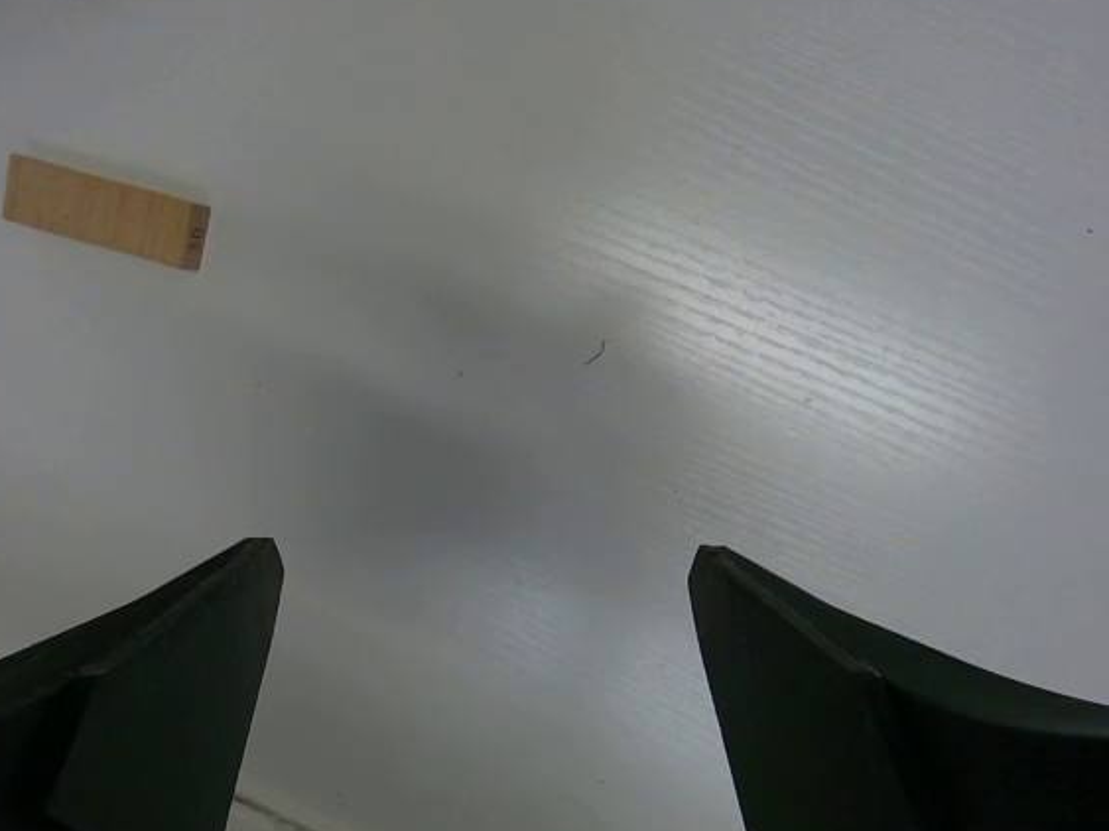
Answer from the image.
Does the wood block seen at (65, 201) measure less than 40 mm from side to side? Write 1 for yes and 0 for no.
1

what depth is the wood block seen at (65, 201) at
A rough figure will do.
285 mm

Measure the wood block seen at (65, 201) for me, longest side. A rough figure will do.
77 mm

